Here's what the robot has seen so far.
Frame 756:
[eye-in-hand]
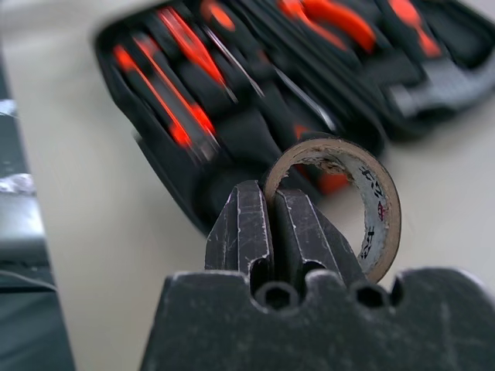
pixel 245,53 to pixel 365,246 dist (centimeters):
20.7
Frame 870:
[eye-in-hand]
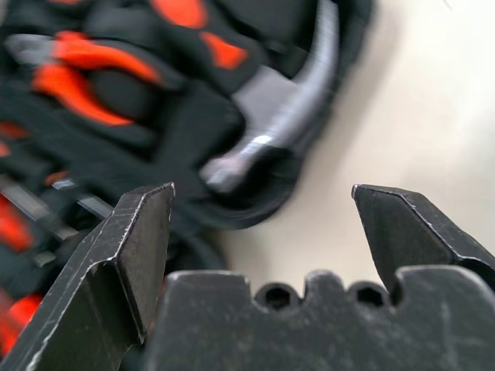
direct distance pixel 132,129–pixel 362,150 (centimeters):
12.0
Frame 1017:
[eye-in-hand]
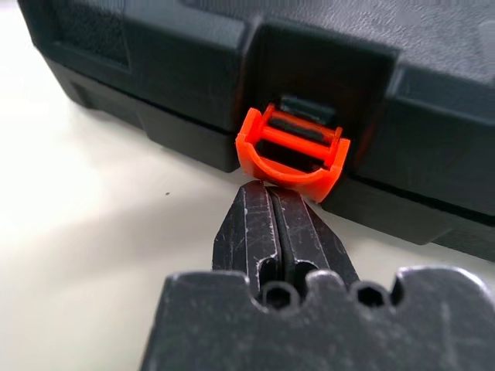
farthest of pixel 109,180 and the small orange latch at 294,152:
pixel 109,180
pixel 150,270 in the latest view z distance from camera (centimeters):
9.8
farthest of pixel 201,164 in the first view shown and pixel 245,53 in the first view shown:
pixel 245,53 in the first view shown
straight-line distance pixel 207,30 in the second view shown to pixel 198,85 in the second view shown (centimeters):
2.8
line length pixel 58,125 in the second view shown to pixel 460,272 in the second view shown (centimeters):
20.5
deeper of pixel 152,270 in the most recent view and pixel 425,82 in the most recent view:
pixel 152,270 in the most recent view
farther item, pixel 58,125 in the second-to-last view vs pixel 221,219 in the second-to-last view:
pixel 58,125 in the second-to-last view
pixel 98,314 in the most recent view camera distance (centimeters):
8.9
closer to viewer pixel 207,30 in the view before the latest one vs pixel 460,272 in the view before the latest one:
pixel 460,272 in the view before the latest one
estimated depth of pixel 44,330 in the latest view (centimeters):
8.6
